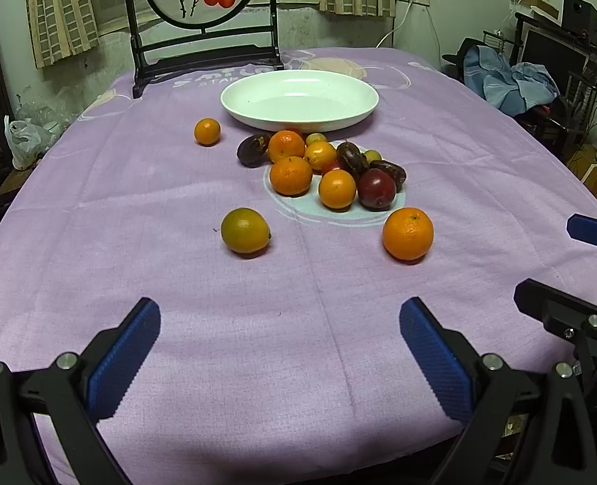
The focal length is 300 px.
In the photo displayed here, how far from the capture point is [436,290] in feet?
0.73

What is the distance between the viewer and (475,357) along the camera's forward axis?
0.07m

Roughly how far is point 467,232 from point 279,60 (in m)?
0.56

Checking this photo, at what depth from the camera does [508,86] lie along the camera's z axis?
0.86 m

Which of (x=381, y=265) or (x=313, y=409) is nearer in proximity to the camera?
(x=313, y=409)

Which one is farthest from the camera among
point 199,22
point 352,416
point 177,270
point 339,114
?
point 199,22

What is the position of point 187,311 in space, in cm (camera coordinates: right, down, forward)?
(-8.3, 5.4, 20.9)

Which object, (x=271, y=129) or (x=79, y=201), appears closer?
(x=79, y=201)

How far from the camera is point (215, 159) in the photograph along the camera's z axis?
35.3cm

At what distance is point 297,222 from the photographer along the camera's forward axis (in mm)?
278

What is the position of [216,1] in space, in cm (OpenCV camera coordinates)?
(-17.3, -53.1, 47.6)

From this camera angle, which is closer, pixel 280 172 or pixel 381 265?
pixel 381 265

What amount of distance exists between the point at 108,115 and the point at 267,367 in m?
0.55

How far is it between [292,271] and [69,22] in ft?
4.48

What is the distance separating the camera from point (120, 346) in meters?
0.07

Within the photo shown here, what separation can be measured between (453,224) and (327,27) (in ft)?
4.05

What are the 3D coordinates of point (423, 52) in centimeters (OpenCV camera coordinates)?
(66.9, -95.1, 119.2)

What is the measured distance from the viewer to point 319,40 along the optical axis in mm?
1116

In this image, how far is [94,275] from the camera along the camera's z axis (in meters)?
0.23

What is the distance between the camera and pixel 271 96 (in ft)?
1.59

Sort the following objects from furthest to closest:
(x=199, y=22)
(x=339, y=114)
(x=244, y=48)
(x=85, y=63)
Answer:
(x=85, y=63) > (x=244, y=48) > (x=199, y=22) > (x=339, y=114)

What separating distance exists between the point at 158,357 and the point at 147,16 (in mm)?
1350

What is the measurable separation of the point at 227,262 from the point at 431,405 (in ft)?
0.64
